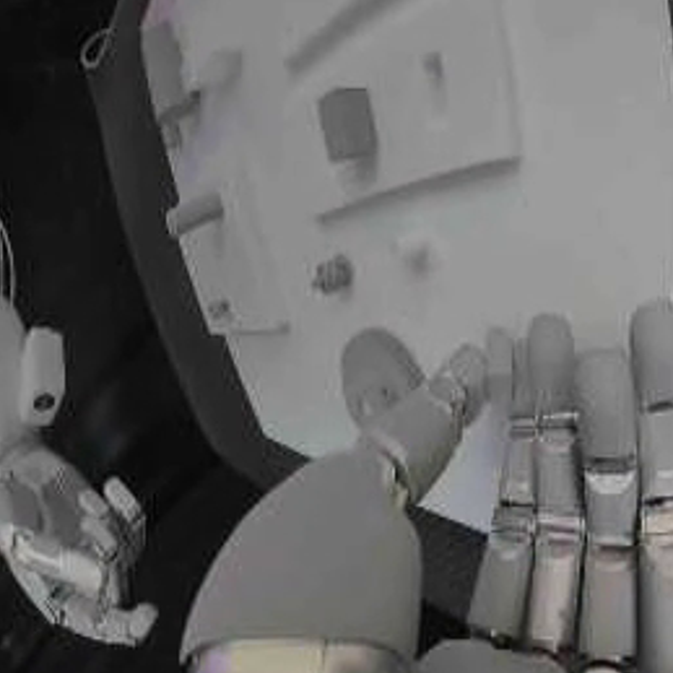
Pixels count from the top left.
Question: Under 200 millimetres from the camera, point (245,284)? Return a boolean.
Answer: False

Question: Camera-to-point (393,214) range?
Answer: 156 millimetres

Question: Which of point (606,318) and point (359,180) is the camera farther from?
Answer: Point (359,180)

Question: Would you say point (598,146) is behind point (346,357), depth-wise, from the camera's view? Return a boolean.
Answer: False

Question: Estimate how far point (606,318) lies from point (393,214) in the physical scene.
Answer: 97 millimetres

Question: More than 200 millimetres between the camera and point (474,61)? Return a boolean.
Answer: False

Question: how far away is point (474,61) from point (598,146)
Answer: 46 millimetres

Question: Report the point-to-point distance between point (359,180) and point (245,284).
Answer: 144 millimetres

